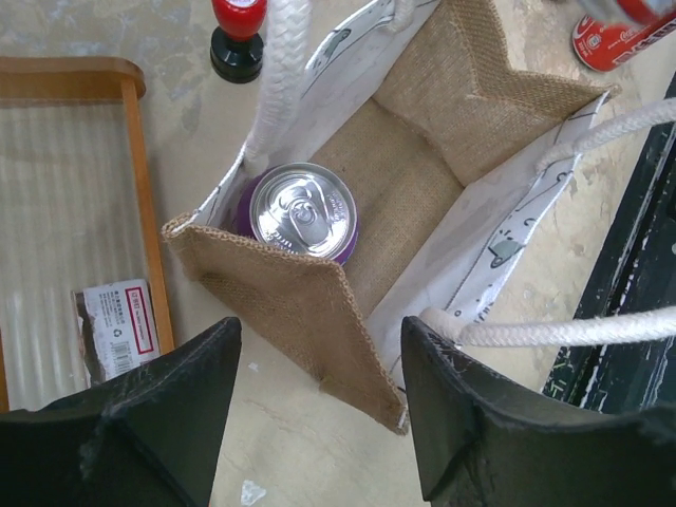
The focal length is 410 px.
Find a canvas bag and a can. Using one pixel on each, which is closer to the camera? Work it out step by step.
Canvas bag: at (409, 102), depth ~ 30.3 cm
Can: at (297, 208), depth ~ 20.6 cm
Compare the depths: 20.6 < 30.3
Closer to the camera: can
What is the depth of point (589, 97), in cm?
21.7
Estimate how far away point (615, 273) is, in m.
0.404
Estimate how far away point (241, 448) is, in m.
0.286
